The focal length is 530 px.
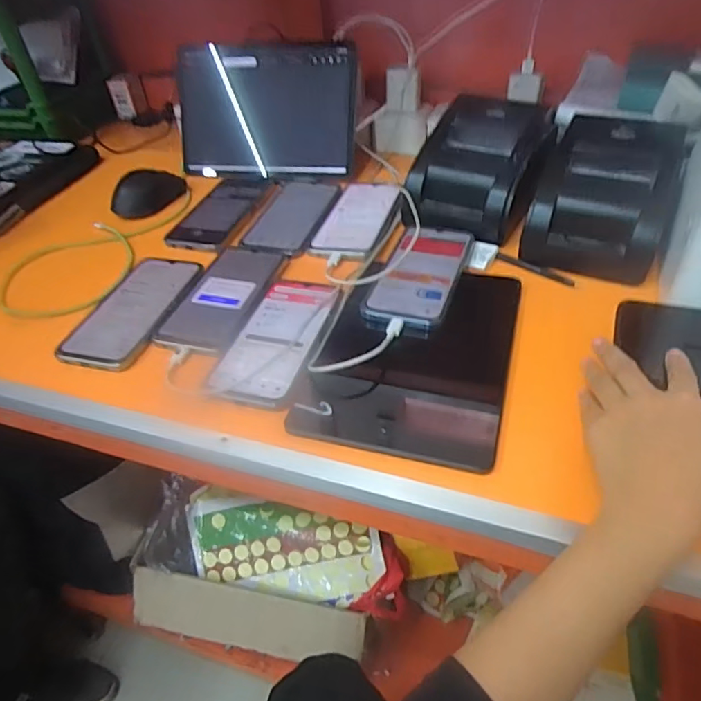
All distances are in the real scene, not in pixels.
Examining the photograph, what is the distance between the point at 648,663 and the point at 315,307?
0.824m

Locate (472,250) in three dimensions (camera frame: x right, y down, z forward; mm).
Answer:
(133, -107, 593)

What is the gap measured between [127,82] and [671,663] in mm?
1337

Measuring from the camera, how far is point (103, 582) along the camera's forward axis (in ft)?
3.335

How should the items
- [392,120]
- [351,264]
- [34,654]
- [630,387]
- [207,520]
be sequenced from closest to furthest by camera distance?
[630,387] < [351,264] < [392,120] < [207,520] < [34,654]

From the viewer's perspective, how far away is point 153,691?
987mm

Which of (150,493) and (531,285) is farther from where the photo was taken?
(150,493)

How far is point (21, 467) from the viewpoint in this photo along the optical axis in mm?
748

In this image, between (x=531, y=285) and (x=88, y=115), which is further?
(x=88, y=115)

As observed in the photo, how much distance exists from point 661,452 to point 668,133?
1.343 ft

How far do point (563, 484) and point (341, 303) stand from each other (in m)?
0.268

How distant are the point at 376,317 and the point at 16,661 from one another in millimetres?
998

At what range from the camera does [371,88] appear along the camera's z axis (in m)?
0.836

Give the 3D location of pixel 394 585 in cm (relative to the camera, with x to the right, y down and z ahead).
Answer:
(6.5, 35.1, 77.0)

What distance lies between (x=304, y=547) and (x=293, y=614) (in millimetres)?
112

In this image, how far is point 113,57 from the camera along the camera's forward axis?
0.941 meters

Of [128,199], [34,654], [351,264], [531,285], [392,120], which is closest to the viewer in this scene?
[531,285]

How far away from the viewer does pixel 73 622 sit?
39.66 inches

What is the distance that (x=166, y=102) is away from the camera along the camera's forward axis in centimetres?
97.0

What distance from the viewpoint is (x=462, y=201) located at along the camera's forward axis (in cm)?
61.4

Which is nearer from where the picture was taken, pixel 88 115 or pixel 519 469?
pixel 519 469

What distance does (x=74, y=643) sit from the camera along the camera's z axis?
103.7 cm

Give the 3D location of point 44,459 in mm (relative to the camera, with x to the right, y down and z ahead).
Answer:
(-447, 160, 760)
